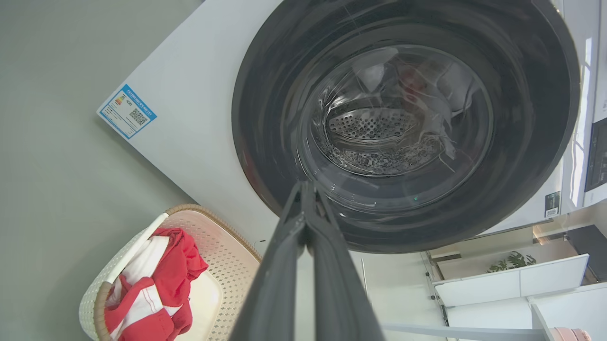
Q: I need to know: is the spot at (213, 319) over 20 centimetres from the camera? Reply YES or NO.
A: YES
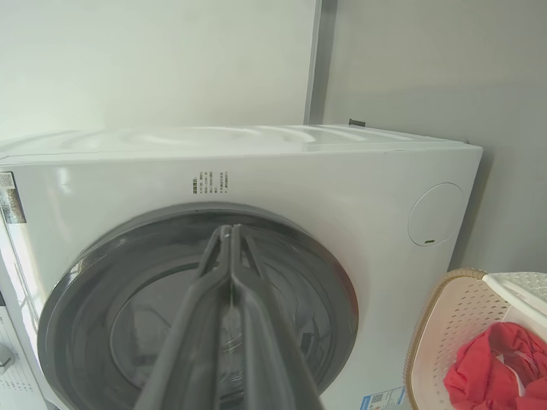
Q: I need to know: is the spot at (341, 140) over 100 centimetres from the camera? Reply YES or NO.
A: NO
